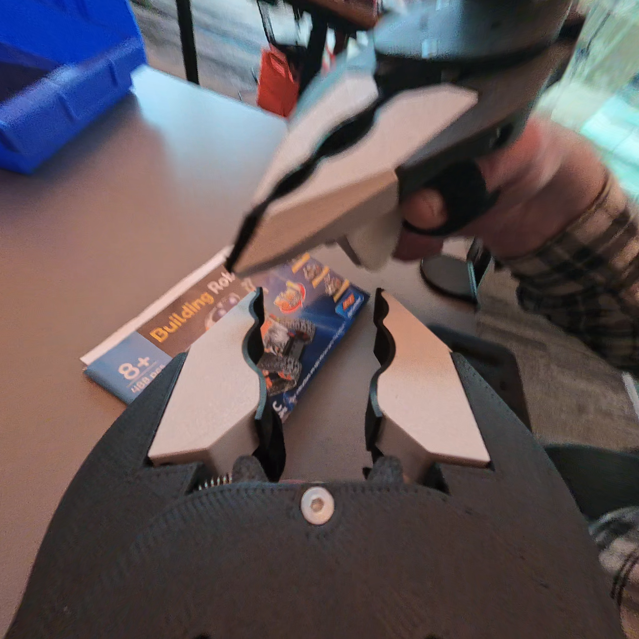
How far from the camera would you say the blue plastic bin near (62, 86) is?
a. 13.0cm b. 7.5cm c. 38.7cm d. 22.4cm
d. 22.4cm
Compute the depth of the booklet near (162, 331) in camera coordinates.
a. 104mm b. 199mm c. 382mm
b. 199mm
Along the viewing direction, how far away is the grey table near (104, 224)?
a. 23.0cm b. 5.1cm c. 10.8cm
a. 23.0cm
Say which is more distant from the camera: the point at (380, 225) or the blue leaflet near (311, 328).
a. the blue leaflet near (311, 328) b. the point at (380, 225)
a. the blue leaflet near (311, 328)
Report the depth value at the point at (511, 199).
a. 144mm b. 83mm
a. 144mm
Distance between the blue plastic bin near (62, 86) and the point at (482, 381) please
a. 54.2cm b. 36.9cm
b. 36.9cm
